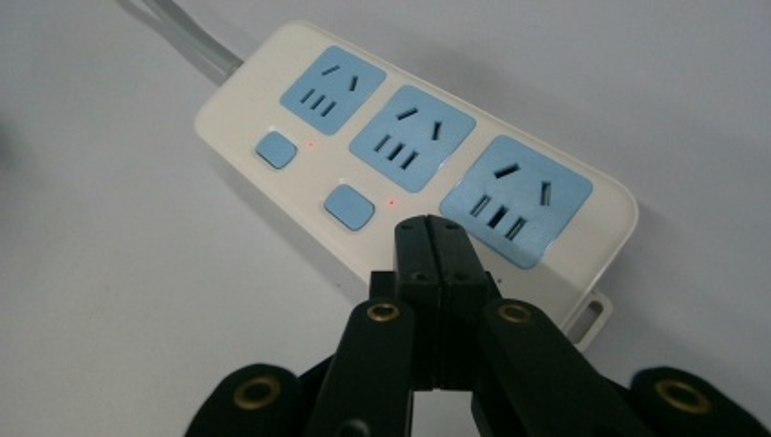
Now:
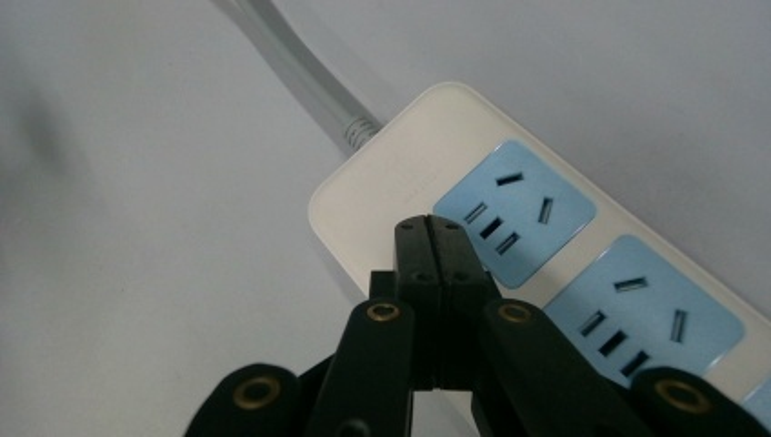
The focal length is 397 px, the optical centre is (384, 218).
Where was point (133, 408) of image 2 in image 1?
[68, 324]
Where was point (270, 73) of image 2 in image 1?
[180, 58]
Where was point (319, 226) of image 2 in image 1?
[201, 130]
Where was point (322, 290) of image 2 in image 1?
[220, 198]
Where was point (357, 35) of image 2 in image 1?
[246, 20]
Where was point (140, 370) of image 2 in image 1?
[75, 293]
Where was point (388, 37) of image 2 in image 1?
[268, 17]
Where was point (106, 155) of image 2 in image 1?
[48, 142]
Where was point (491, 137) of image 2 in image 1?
[319, 47]
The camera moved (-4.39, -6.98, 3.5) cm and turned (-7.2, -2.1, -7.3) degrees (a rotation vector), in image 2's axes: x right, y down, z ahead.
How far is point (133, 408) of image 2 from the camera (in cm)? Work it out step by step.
Match in image 1: (68, 324)
Lens distortion: small
Without the rotation = (68, 324) rotated by (7.2, 2.1, 7.3) degrees = (89, 232)
Parallax in y = 232 - 408 = -176 px
Pixels from centre = 232 - 218 = 14 px
Depth = (focal length · move down - pixels from centre · move ahead) / parallax = (397 · (-6.98) - 14 · 3.5) / (-176) = (-2771.06 - 49) / (-176) = -2820.06 / (-176) = 16.0 cm
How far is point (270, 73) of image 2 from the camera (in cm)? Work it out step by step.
Match in image 1: (180, 58)
Lens distortion: small
Without the rotation = (180, 58) rotated by (7.2, 2.1, 7.3) degrees = (212, -25)
Parallax in y = -25 - 73 = -98 px
Pixels from centre = -25 - 218 = -243 px
Depth = (focal length · move down - pixels from centre · move ahead) / parallax = (397 · (-6.98) - (-243) · 3.5) / (-98) = (-2771.06 - (-850.5)) / (-98) = -1920.56 / (-98) = 19.6 cm
